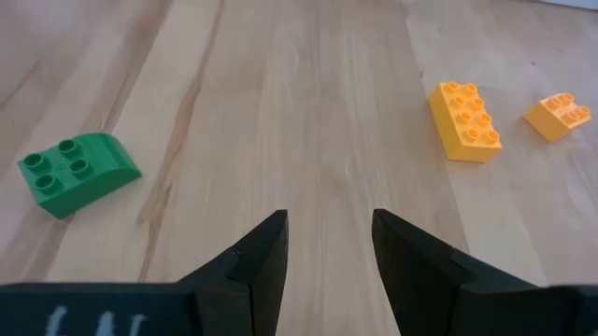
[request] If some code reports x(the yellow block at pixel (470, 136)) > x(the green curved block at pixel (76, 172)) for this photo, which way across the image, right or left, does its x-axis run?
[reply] Right
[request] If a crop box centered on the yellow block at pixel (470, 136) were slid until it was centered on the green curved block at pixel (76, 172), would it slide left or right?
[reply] Left
